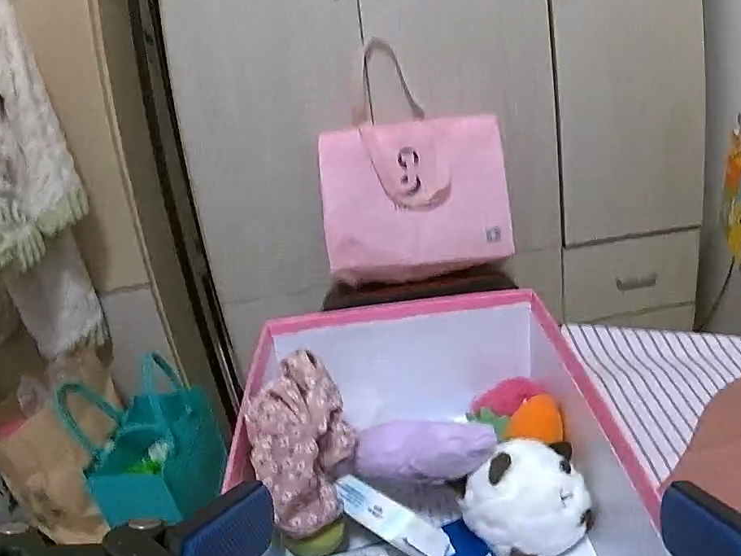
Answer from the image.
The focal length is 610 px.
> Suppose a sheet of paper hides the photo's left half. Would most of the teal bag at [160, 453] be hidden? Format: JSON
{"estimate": "yes"}
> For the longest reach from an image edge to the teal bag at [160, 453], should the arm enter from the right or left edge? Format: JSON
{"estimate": "right"}
